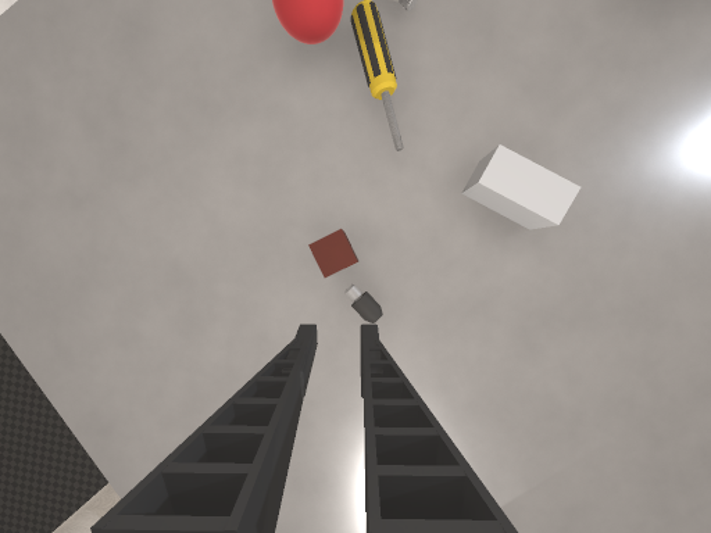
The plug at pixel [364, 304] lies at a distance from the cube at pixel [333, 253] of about 5 centimetres.
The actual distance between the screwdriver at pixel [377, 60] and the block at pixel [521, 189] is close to 16 centimetres.
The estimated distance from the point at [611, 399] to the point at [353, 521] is 28 centimetres.
